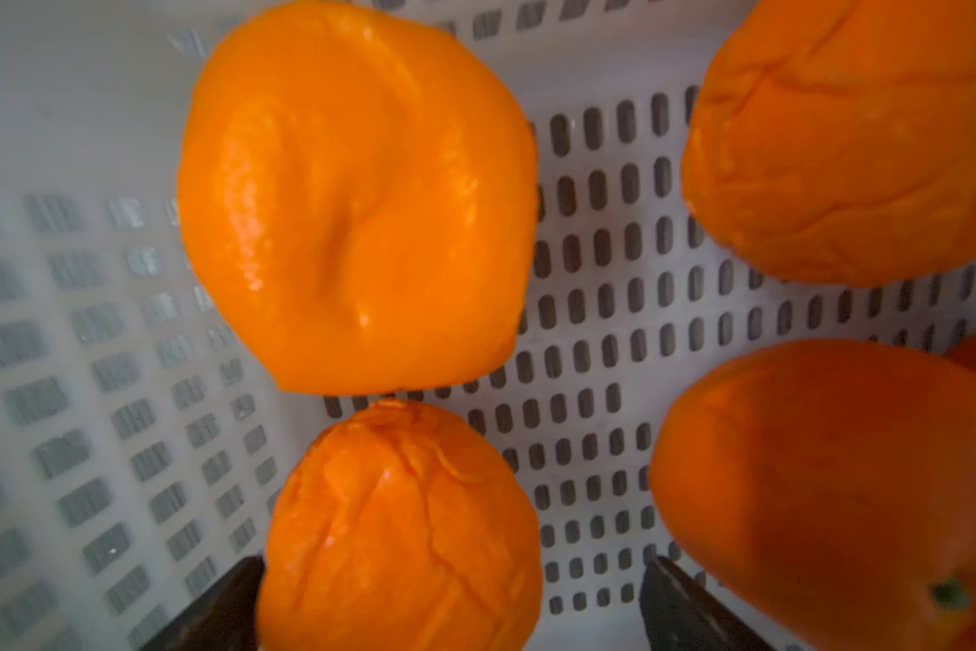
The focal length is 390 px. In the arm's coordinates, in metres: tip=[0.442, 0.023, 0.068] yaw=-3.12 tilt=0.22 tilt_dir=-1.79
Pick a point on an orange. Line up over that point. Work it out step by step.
Orange: pixel (359, 171)
Where the gripper would land: (463, 574)
Error right in the picture: about -0.017 m
Error up in the picture: about 0.082 m
Picture right, in the arm's axes = (cos(yaw), sin(yaw)) = (cos(-3.12), sin(-3.12)) = (-1.000, -0.022)
Picture up, in the arm's axes = (-sin(yaw), cos(yaw)) = (0.022, -1.000)
Move = error right * picture right + error up * picture up = -0.017 * (-1.000, -0.022) + 0.082 * (0.022, -1.000) = (0.019, -0.082) m
New position = tip + move = (0.442, 0.023) + (0.019, -0.082) = (0.461, -0.059) m
Length of the move = sqrt(0.019^2 + (-0.082)^2) = 0.084 m
Already lined up (within 0.02 m)? 0.084 >= 0.02, so no
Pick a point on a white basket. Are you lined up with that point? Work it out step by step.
White basket: pixel (584, 390)
Where the gripper would land: (463, 574)
Error right in the picture: about 0.046 m
Error up in the picture: about 0.026 m
Picture right, in the arm's axes = (cos(yaw), sin(yaw)) = (cos(-3.12), sin(-3.12)) = (-1.000, -0.022)
Picture up, in the arm's axes = (-sin(yaw), cos(yaw)) = (0.022, -1.000)
Move = error right * picture right + error up * picture up = 0.046 * (-1.000, -0.022) + 0.026 * (0.022, -1.000) = (-0.045, -0.027) m
New position = tip + move = (0.442, 0.023) + (-0.045, -0.027) = (0.397, -0.004) m
Length of the move = sqrt((-0.045)^2 + (-0.027)^2) = 0.052 m
Lined up (within 0.02 m)? 0.052 >= 0.02, so no
